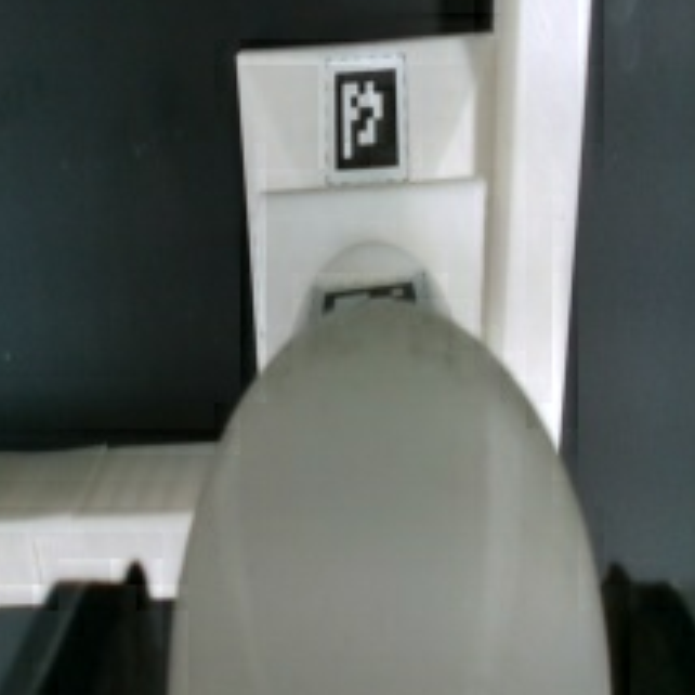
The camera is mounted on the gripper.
(1) I'd like to know the distance between the spot at pixel (212, 167) and the spot at pixel (371, 176).
a: 9.3 cm
b: 6.2 cm
Solution: b: 6.2 cm
(2) Depth of the spot at pixel (446, 112) from the viewer?
a: 10.4 cm
b: 16.7 cm
Solution: b: 16.7 cm
(3) Not the pixel distance, the real one: how far is the spot at pixel (196, 248) from the spot at pixel (102, 508)?
a: 6.3 cm
b: 9.5 cm
c: 21.1 cm
d: 14.1 cm
Solution: a: 6.3 cm
